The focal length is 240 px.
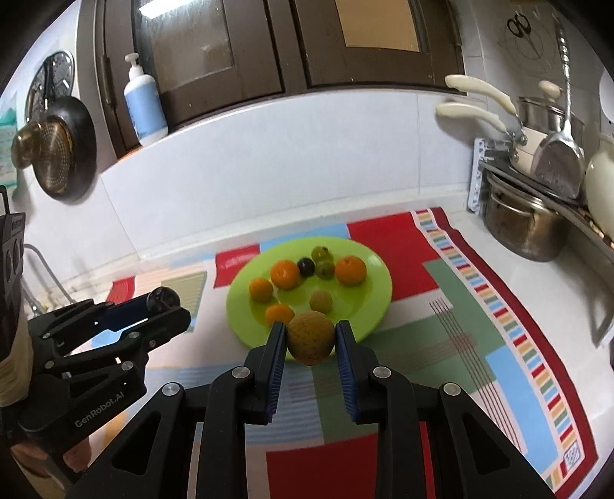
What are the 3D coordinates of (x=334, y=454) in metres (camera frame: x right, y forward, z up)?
(0.021, 0.156, -0.166)

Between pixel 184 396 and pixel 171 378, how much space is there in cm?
23.7

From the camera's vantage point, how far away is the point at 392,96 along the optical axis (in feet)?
0.970

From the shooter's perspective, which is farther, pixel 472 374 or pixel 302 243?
pixel 302 243

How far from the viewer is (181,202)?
0.359 meters

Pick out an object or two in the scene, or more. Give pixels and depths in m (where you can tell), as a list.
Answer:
- dark plum [306, 266]: 0.329 m
- yellow-brown round fruit [311, 341]: 0.109 m
- colourful mat [479, 314]: 0.236 m
- green plate [368, 303]: 0.270 m
- soap bottle [144, 103]: 0.244 m
- strainer [46, 150]

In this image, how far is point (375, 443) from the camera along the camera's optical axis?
6.23 inches

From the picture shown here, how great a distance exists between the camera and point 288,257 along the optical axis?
36.8 centimetres

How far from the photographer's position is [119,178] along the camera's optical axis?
0.988ft

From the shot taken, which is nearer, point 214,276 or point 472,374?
point 472,374

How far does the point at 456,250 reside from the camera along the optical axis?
0.335 meters

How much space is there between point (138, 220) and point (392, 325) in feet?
1.523

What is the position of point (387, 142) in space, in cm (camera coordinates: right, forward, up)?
(12.9, 34.5, 20.5)

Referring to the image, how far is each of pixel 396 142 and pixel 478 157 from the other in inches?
6.72

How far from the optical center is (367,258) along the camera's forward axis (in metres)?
0.328

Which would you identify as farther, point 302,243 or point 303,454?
point 302,243

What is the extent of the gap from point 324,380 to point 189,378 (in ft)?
0.531

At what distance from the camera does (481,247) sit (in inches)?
12.98
